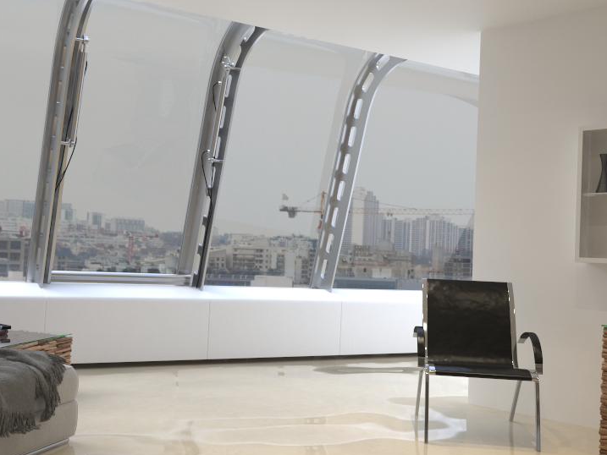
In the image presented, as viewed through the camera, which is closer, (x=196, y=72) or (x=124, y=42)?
(x=124, y=42)

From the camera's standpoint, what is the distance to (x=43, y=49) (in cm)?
630

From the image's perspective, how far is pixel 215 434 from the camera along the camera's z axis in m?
4.40

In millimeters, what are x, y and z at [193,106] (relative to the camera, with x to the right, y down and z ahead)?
(-1049, -1148, 7121)

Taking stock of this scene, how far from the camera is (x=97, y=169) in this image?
22.4 ft

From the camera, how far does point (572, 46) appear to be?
540 centimetres

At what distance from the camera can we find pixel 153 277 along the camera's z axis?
7.21m

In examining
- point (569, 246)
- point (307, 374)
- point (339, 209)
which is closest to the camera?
point (569, 246)

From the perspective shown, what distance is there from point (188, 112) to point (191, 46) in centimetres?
62

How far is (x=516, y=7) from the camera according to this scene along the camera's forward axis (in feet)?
17.6

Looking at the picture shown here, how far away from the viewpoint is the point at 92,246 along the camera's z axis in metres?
7.00

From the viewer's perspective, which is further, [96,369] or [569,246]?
[96,369]

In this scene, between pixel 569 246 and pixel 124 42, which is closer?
pixel 569 246

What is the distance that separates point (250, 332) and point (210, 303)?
1.75 feet

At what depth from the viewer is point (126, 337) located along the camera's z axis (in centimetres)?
673

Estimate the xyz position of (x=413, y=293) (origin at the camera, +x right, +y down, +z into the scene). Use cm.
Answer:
(129, 77, 883)

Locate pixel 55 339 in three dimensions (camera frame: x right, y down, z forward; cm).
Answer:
(-178, 80, 532)

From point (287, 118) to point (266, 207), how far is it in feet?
3.10

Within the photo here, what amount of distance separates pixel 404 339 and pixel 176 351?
273 cm

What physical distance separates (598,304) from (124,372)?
386 cm

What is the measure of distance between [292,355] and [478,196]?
278cm

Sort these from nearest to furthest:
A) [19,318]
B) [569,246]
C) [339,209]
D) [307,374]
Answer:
[569,246]
[19,318]
[307,374]
[339,209]

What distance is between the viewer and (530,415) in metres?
5.45
